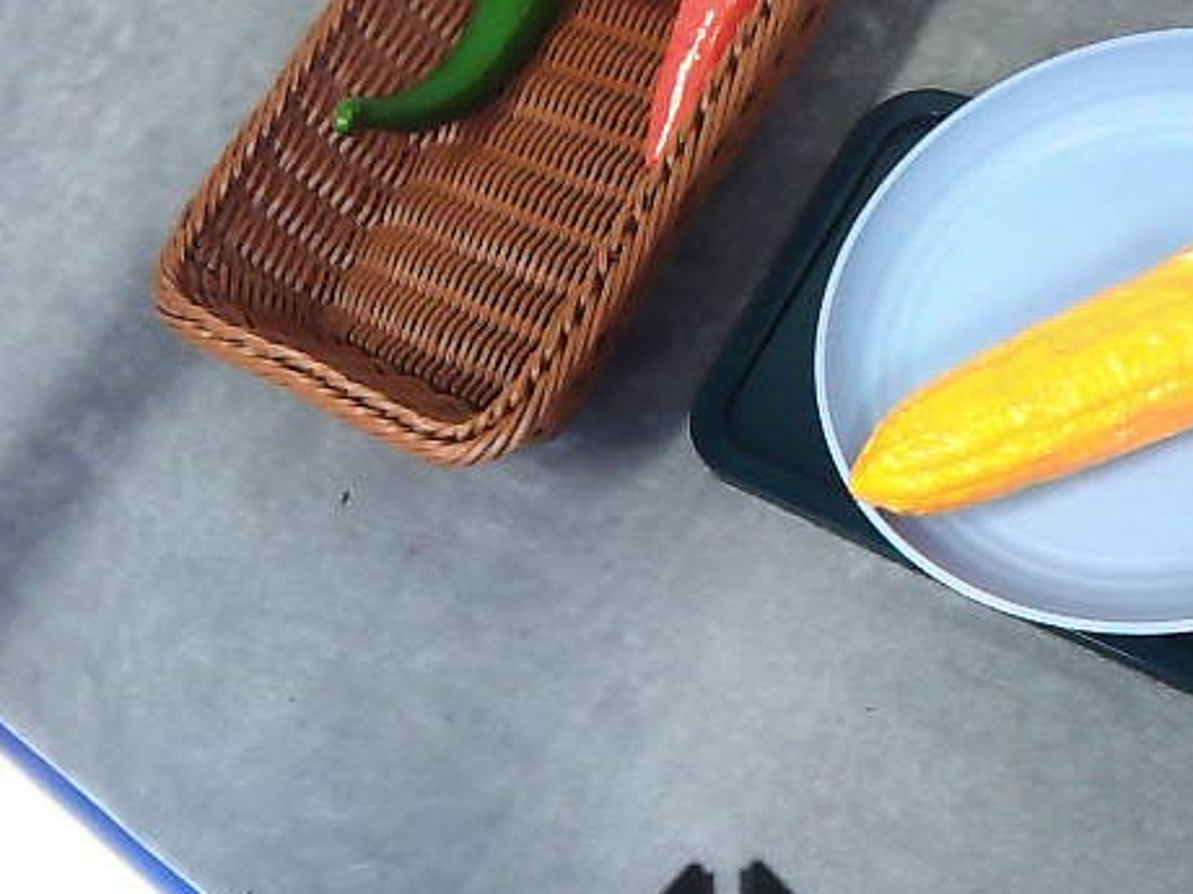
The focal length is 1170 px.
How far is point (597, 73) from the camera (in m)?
0.47
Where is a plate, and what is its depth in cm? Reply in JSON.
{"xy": [1134, 146], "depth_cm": 38.8}
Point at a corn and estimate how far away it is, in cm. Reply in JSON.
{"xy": [1170, 348], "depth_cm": 32.1}
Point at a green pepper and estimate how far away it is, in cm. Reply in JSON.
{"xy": [449, 89], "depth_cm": 46.4}
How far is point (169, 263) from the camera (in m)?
0.45
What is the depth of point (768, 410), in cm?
41.1
